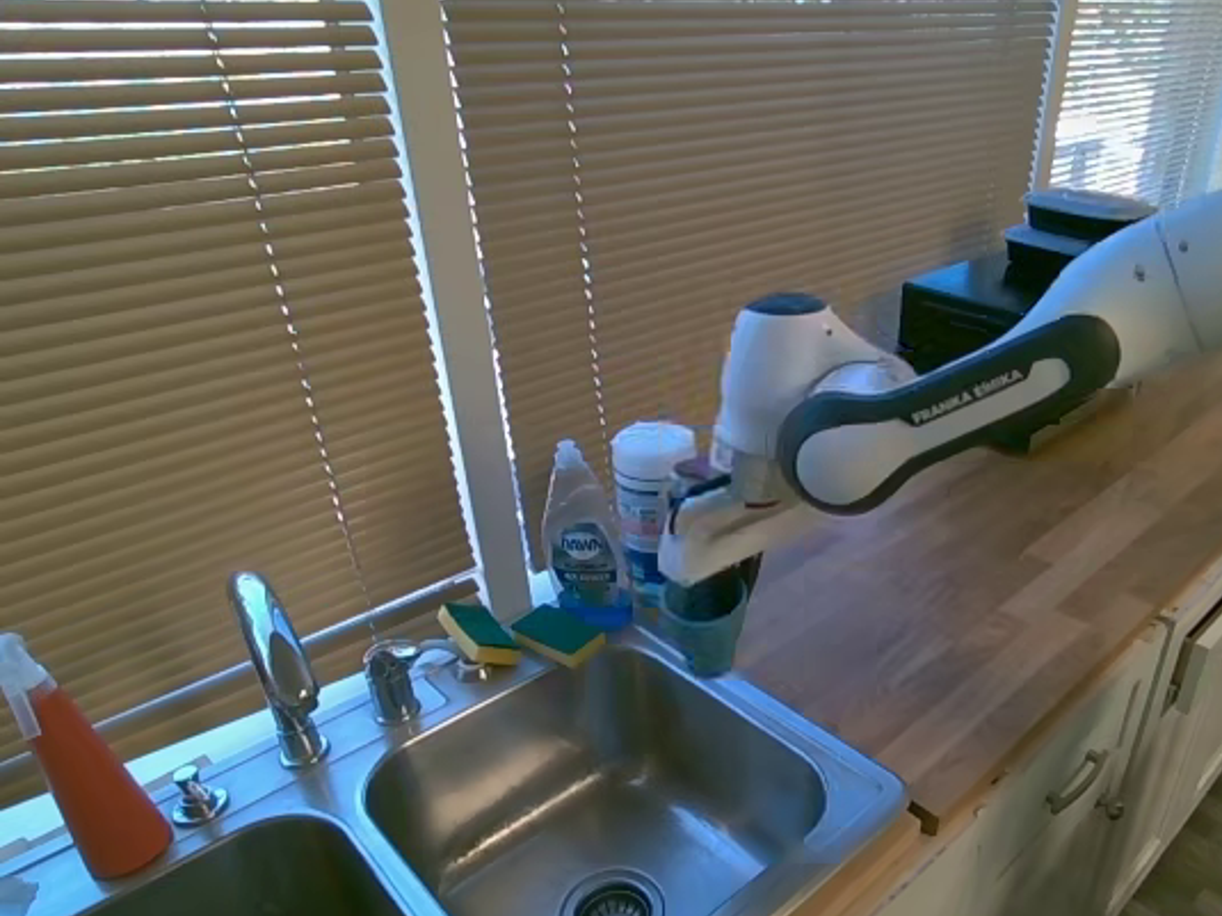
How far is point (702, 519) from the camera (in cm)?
82.3
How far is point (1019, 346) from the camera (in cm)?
65.0
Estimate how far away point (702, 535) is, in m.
0.83
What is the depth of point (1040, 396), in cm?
65.9
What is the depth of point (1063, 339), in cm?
64.1
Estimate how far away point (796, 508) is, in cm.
92.9
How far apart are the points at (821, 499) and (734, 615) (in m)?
0.27
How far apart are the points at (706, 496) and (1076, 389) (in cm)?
33.0
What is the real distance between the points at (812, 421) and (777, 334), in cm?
10.3
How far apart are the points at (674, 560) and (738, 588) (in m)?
0.11
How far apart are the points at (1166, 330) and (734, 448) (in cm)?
36.0
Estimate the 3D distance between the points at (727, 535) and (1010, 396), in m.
0.30
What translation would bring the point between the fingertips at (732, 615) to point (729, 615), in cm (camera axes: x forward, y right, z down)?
-1.1, -0.2, -0.1
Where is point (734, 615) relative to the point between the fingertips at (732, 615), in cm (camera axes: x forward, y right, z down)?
-1.7, 0.2, -0.2
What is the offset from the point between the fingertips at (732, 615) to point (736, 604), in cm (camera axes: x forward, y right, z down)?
-2.5, 0.5, -1.4
